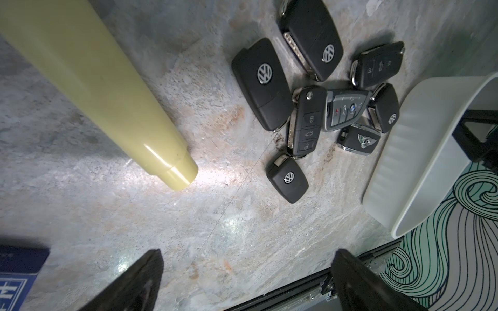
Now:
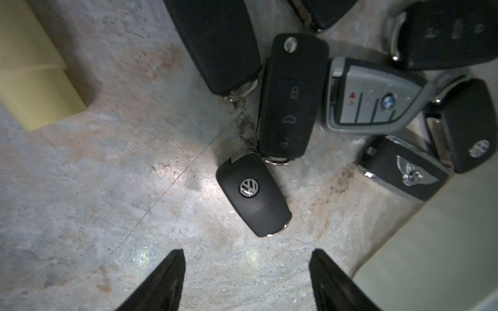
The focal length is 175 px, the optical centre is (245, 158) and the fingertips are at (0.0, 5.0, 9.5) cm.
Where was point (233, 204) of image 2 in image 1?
[279, 190]
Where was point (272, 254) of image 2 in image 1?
[294, 211]
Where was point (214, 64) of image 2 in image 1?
[272, 117]
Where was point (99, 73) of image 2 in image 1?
[194, 136]
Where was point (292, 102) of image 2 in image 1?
[310, 124]
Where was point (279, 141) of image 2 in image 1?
[303, 146]
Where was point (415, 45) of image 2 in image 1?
[363, 77]
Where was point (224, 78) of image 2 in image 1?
[277, 122]
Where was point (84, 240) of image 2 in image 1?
[181, 249]
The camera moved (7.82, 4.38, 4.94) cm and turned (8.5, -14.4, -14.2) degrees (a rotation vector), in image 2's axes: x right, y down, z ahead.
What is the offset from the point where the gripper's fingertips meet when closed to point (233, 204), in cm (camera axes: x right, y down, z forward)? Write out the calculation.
Match in image 1: (279, 190)
Lens distortion: small
Without the rotation = (279, 190) rotated by (-8.5, 14.4, 14.2) degrees = (316, 236)
Parallax in x = 316 − 233 = 83 px
Pixels from centre = 316 − 245 = 71 px
Depth = (focal length × move right − pixels from centre × move ahead) / parallax = (175 × 7.82 − 71 × 4.94) / 83 = (1368.5 − 350.74) / 83 = 1017.76 / 83 = 12.3 cm
Right of the camera ≈ -0.8 cm
Down from the camera ≈ 3.0 cm
Offset = (right, down, depth) − fingertips = (-0.8, 3.0, 12.3) − (0.0, 5.0, 9.5) = (-0.8, -2.0, 2.8) cm
Between the fingers? no
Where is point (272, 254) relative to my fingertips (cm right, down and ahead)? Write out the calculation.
Match in image 1: (294, 211)
Lens distortion: small
Without the rotation = (294, 211) rotated by (-8.5, 14.4, 14.2) degrees = (330, 267)
Parallax in x = 330 − 272 = 58 px
Pixels from centre = 330 − 245 = 85 px
Depth = (focal length × move right − pixels from centre × move ahead) / parallax = (175 × 7.82 − 85 × 4.94) / 58 = (1368.5 − 419.9) / 58 = 948.6 / 58 = 16.4 cm
Right of the camera ≈ 2.5 cm
Down from the camera ≈ 8.4 cm
Offset = (right, down, depth) − fingertips = (2.5, 8.4, 16.4) − (0.0, 5.0, 9.5) = (2.5, 3.4, 6.9) cm
Between the fingers? no
